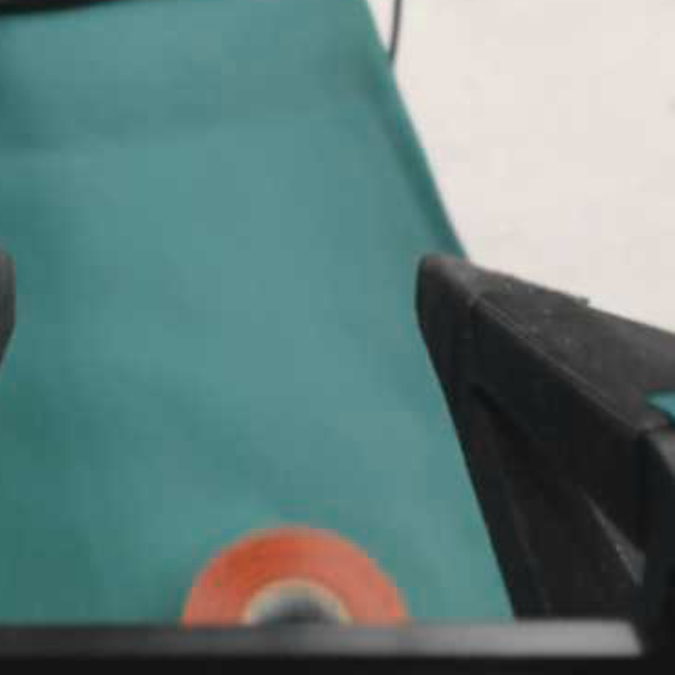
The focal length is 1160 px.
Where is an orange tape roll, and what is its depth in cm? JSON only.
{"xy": [284, 575], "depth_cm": 38.4}
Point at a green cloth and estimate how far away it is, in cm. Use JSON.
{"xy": [194, 167], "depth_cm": 51.9}
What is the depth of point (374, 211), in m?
0.509
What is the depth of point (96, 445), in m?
0.430
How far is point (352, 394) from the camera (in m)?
0.450
